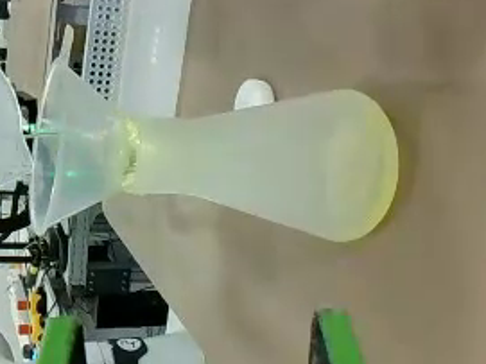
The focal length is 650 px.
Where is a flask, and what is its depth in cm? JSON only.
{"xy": [264, 160], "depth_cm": 37.7}
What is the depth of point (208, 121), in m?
0.380
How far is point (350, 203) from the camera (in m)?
0.393
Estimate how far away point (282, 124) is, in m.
0.384
